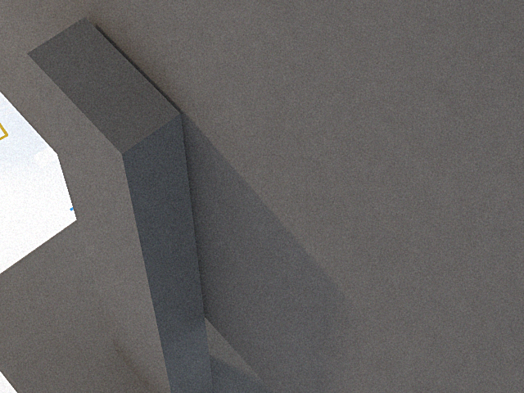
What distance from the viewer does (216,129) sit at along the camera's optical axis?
0.380 meters

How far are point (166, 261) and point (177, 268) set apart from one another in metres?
0.013

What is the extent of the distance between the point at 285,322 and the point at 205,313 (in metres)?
0.102

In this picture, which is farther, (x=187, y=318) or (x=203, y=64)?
(x=187, y=318)

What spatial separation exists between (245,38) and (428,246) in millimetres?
75

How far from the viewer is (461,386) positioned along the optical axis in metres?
0.343

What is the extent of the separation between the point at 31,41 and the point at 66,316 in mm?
203

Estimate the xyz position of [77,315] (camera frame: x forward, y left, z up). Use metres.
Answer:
(0.652, 0.104, -0.067)

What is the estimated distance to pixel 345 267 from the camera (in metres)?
0.361

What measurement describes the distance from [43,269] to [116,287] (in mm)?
148

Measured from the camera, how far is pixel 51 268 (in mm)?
667

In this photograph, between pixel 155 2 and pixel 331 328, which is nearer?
pixel 155 2

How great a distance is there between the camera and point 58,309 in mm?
654

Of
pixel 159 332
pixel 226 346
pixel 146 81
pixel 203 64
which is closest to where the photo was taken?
pixel 203 64

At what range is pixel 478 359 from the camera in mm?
321

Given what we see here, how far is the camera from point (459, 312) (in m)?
0.313

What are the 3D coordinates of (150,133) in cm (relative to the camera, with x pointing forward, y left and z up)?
(39.1, 3.8, 2.1)

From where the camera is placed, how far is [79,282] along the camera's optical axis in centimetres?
66.3

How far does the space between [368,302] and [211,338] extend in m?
0.291

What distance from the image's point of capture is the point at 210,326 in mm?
648

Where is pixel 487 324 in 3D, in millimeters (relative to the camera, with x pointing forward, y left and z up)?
(303, -59, -33)

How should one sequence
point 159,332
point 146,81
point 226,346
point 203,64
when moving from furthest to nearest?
point 226,346 → point 159,332 → point 146,81 → point 203,64
